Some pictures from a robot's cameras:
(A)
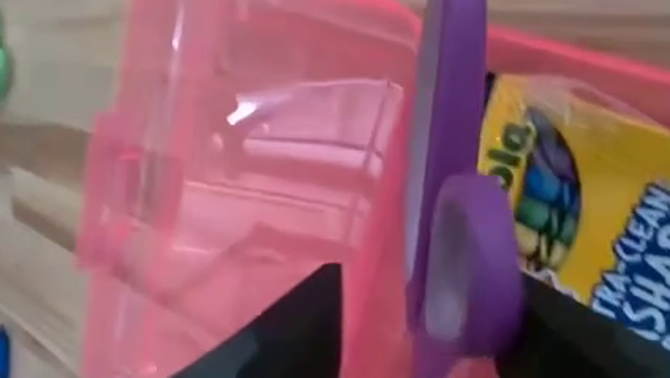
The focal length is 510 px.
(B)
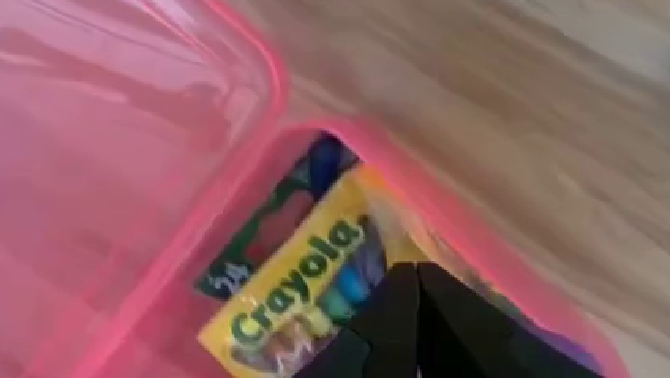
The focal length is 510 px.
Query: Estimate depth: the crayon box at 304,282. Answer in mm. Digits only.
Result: 157
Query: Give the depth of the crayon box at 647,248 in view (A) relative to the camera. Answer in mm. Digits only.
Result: 137
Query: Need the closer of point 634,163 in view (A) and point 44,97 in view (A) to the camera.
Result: point 634,163 in view (A)
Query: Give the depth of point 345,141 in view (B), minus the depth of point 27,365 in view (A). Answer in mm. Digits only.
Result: -276
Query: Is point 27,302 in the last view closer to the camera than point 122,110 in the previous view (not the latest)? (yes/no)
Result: Yes.
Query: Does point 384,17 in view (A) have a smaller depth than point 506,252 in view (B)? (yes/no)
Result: No.
